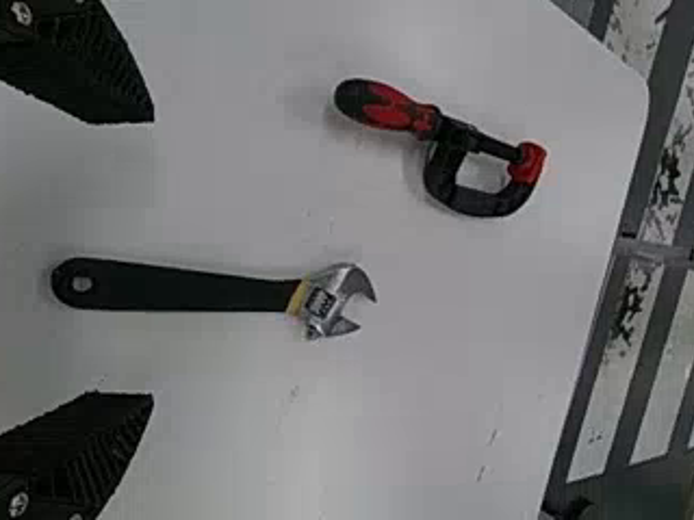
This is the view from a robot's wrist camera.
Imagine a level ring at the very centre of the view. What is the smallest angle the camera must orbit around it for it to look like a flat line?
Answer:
~52°
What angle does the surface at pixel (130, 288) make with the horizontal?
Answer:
~2°
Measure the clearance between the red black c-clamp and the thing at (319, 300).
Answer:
~76 mm
